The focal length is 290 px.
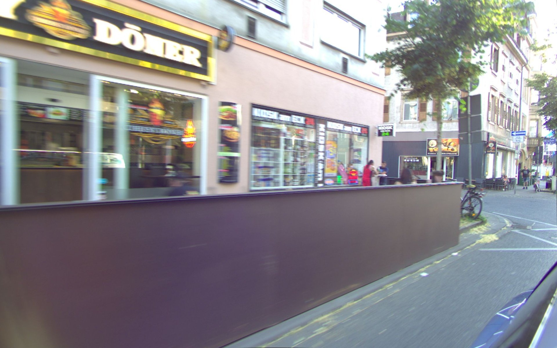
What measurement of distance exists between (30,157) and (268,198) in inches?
285

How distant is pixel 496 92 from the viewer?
890 inches

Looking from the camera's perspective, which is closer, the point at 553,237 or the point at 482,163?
the point at 553,237

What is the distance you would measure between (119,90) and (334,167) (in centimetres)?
698

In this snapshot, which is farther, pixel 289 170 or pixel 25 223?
pixel 289 170

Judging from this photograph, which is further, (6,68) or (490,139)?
(490,139)

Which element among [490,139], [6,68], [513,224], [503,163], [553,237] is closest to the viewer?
[6,68]

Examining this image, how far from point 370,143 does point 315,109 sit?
11.4ft

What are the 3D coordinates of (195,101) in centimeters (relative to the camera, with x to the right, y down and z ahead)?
(-200, -170, 734)

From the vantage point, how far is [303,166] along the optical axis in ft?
30.2

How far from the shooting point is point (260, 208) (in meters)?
7.94

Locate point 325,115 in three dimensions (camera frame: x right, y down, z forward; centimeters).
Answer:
(172, -177, 968)

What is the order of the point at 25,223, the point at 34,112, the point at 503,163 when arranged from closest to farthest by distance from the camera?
1. the point at 25,223
2. the point at 34,112
3. the point at 503,163

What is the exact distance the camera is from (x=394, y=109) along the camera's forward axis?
2400 centimetres

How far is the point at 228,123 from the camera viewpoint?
7.12 m

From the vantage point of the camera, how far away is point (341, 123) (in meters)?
10.3

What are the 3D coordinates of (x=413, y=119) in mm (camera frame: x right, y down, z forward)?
(11323, -4064, 23522)

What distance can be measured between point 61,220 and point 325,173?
7222 millimetres

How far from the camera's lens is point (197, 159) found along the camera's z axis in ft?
23.9

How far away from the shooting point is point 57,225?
16.8 ft

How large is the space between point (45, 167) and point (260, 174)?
17.2 ft

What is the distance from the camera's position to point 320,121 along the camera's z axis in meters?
9.49

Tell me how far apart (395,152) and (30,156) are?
23.8 m
